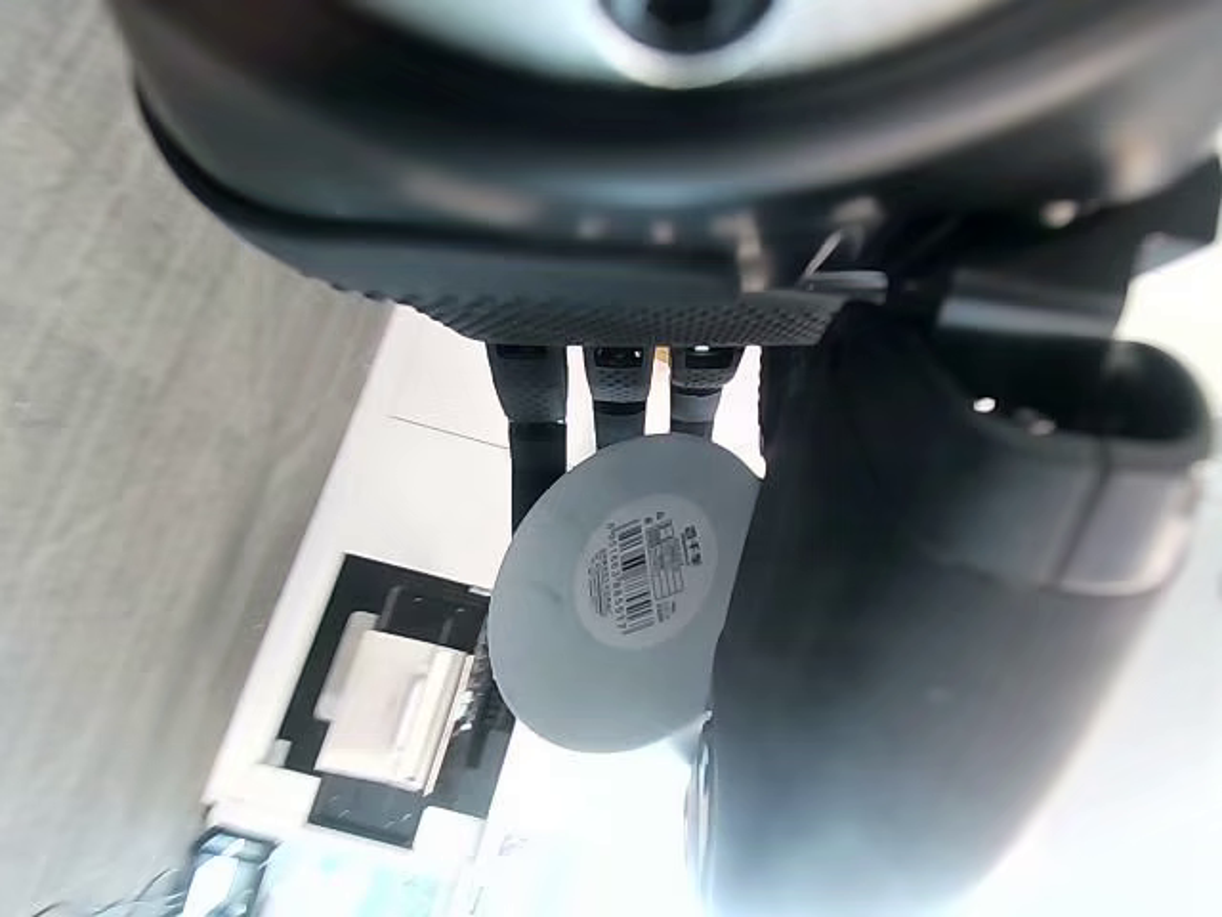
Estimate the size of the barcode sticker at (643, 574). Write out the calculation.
Actual size: about 3.2 cm
Edge pixels: (609, 644), (681, 499)
Size in pixels = sqrt((681 - 609)^2 + (644 - 499)^2) = 162 px
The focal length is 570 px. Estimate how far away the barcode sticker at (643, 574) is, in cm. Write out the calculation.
Distance from the camera = focal length * actual size / size in pixels = 570 * 3.2 / 162 = 11.3 cm
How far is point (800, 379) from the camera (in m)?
0.060
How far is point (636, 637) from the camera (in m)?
0.108
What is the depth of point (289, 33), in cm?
4.4
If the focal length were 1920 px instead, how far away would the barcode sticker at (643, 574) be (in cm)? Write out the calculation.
Distance from the camera = focal length * actual size / size in pixels = 1920 * 3.2 / 162 = 37.9 cm
